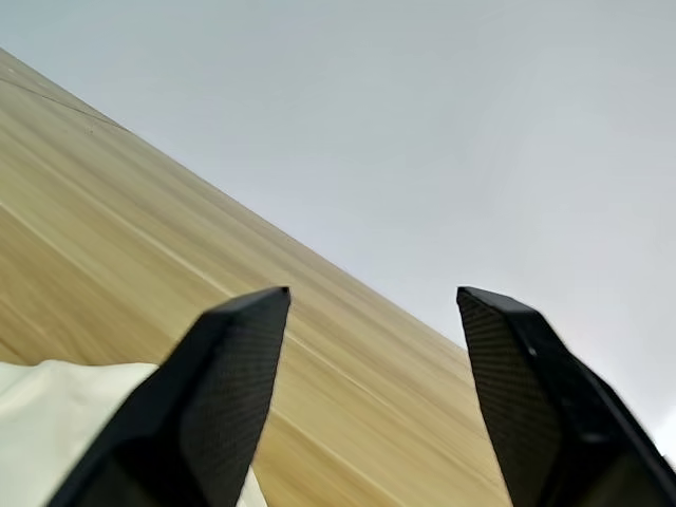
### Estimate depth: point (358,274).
23.5 in

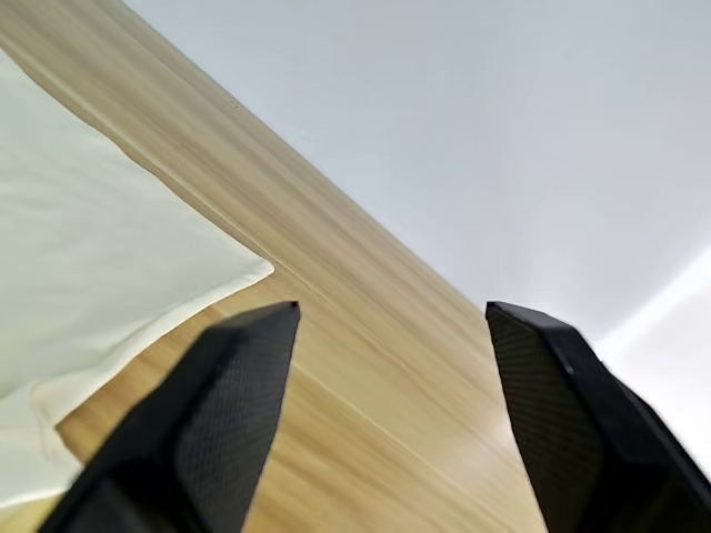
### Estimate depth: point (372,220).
25.8 in

